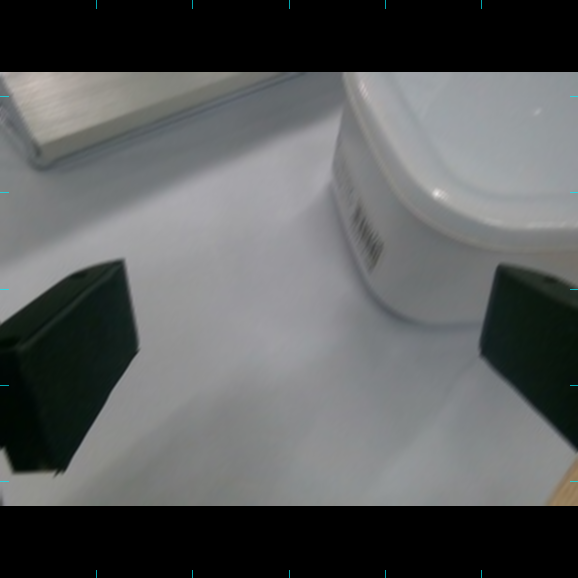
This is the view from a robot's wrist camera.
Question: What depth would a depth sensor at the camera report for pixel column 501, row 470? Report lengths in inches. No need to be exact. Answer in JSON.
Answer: {"estimate_in": 5}

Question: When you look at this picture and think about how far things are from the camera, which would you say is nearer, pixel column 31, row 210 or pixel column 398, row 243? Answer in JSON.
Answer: {"estimate": "pixel column 398, row 243"}

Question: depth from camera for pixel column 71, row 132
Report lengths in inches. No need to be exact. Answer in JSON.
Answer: {"estimate_in": 7}

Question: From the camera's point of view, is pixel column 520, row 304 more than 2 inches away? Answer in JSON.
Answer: {"estimate": true}

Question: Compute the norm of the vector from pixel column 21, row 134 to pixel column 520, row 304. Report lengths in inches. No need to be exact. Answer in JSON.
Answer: {"estimate_in": 8}

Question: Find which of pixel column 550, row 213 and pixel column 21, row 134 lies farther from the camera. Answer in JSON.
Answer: {"estimate": "pixel column 21, row 134"}

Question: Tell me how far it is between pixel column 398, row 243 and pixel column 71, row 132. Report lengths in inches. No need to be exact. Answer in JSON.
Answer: {"estimate_in": 6}

